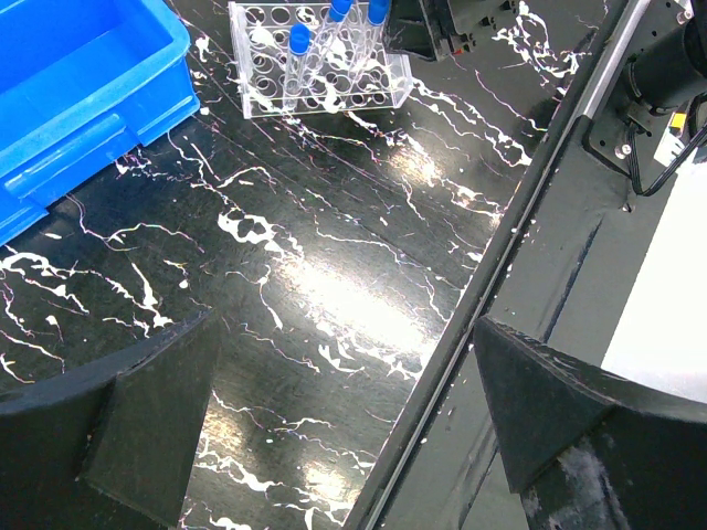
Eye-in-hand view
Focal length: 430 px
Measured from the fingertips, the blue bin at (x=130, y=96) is 8.4 inches away.
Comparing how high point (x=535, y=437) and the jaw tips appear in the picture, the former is lower.
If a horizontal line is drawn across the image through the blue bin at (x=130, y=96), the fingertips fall below it.
